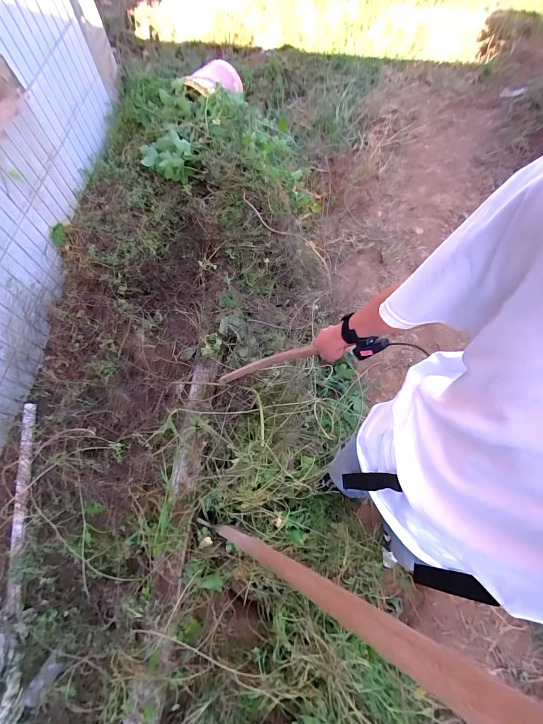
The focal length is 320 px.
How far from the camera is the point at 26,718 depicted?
1036 mm

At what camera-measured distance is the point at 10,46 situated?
47.87 inches

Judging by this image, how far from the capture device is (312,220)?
170.6cm

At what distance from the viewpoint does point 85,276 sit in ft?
4.892

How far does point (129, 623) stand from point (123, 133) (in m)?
2.195

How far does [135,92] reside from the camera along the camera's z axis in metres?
1.758

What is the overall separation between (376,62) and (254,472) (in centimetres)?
254.0

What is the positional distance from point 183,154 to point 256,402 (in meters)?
1.213

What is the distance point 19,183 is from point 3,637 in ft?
5.551

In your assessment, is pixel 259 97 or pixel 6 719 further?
pixel 259 97

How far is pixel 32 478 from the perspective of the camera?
1.267m

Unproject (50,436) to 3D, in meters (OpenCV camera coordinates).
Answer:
(-0.852, 0.286, 1.224)

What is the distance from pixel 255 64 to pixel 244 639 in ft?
8.897

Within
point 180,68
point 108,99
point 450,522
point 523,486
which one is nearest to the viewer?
point 523,486

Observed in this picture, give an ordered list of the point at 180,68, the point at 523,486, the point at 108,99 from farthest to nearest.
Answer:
1. the point at 180,68
2. the point at 108,99
3. the point at 523,486

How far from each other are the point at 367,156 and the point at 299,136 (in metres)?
0.415

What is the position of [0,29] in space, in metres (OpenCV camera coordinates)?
(-1.003, -1.231, 1.177)

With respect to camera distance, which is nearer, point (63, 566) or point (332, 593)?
point (332, 593)

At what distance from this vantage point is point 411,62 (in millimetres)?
2031

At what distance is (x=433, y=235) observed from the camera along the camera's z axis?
168.9 centimetres

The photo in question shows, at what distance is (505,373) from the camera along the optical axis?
25.1 centimetres

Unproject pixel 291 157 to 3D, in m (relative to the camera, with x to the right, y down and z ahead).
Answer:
(0.105, -1.080, 1.678)
